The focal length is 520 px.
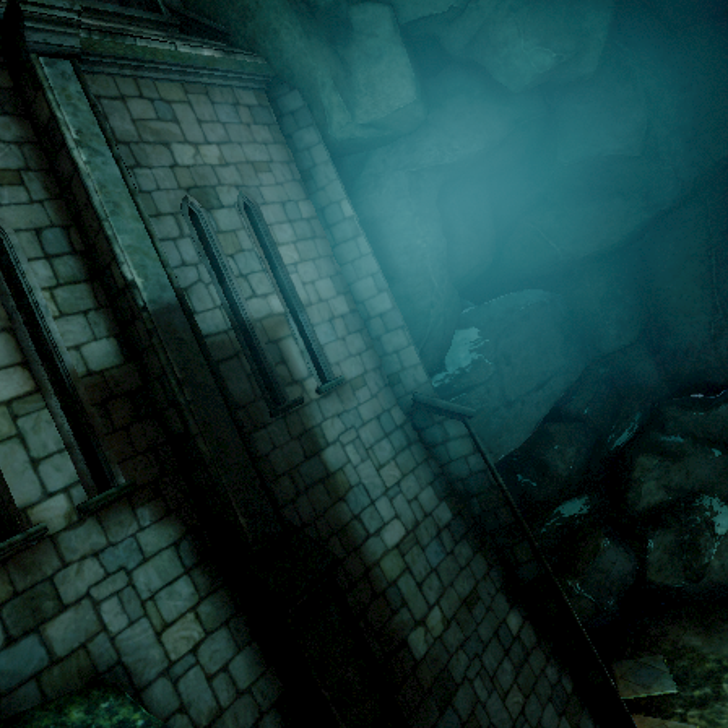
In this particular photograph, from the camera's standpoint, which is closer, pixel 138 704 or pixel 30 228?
pixel 138 704

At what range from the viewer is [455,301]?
10.7 metres

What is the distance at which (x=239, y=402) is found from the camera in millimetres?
6431

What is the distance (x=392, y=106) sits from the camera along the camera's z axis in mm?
8401

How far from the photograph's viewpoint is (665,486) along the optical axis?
1367cm

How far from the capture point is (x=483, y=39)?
891cm

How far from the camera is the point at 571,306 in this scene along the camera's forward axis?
14.6m

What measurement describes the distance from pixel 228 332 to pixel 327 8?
5482 millimetres

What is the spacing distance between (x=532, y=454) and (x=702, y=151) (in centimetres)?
806

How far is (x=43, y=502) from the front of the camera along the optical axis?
461cm

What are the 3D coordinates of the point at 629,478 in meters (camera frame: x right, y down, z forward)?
(6.71, 2.92, 13.96)

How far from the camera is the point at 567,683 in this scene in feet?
28.3

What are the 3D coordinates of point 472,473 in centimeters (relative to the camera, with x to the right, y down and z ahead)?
(172, 178, 867)

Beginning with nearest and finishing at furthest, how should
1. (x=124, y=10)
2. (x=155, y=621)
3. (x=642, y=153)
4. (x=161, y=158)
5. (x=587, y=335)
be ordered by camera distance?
(x=155, y=621), (x=161, y=158), (x=124, y=10), (x=642, y=153), (x=587, y=335)

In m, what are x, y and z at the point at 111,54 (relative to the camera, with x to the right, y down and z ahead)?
(-3.22, -3.93, 6.30)

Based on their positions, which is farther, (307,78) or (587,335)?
(587,335)

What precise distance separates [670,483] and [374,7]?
496 inches

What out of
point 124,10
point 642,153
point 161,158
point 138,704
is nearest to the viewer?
point 138,704

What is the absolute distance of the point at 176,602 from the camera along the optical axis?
204 inches

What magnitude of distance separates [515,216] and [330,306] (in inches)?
281

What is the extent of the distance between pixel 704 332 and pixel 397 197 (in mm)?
9031

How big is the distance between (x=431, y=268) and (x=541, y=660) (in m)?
6.68

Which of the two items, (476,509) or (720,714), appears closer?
(476,509)
